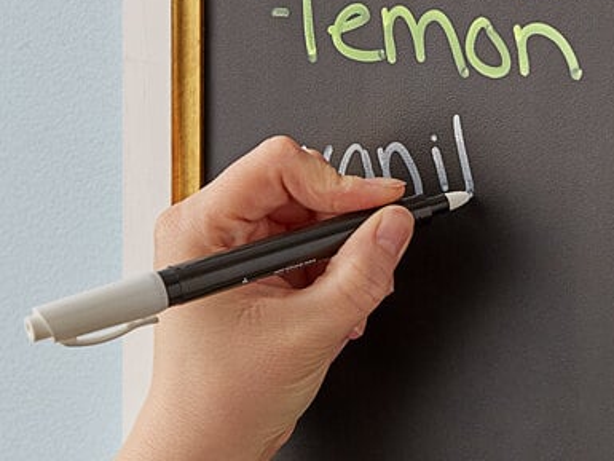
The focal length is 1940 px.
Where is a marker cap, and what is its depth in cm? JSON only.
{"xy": [98, 308], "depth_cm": 64.6}
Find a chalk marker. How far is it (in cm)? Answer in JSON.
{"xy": [206, 278], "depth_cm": 66.6}
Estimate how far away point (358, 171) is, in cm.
72.8
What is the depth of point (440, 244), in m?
0.720
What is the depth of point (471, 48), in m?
0.709
